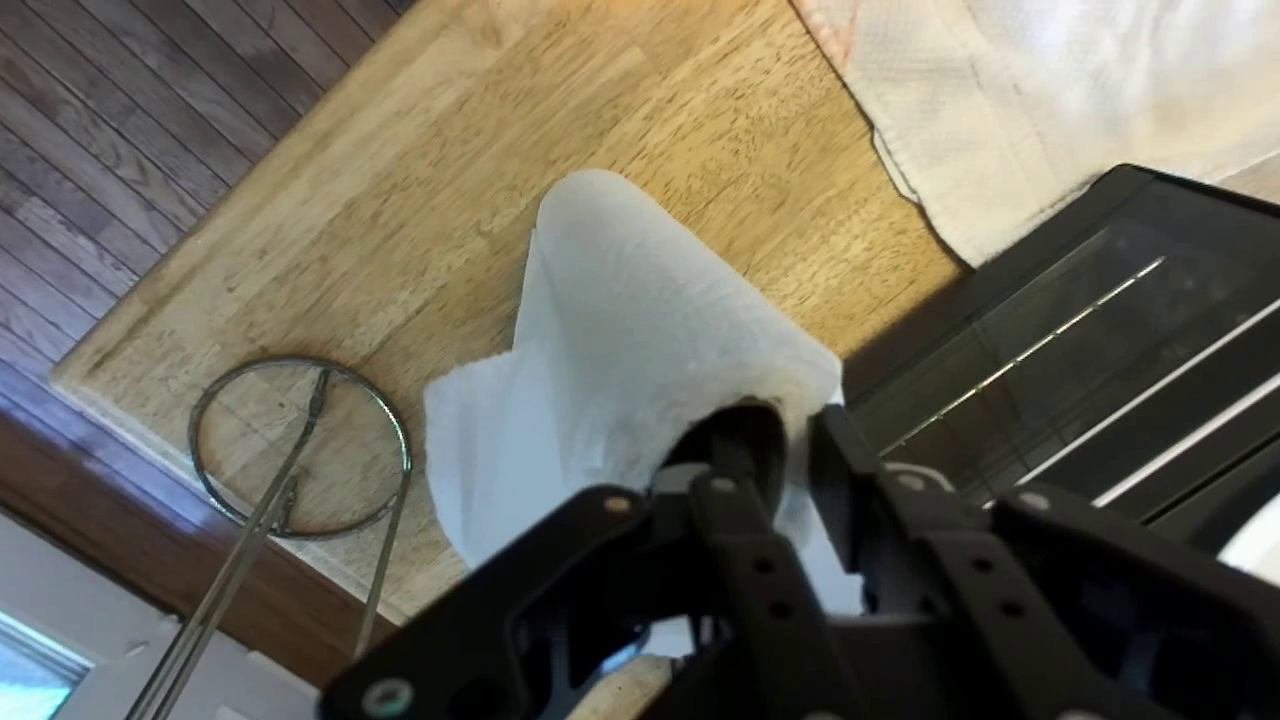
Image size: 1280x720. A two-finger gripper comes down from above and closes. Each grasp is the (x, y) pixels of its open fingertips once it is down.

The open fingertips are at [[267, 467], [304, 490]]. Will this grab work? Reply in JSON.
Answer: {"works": true}

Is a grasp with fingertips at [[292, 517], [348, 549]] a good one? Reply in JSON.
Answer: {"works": false, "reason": "misses"}

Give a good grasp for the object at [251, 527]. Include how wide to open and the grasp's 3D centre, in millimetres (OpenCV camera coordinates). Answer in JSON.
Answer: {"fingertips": [[257, 471], [307, 494]], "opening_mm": 31, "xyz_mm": [-219, 71, 442]}

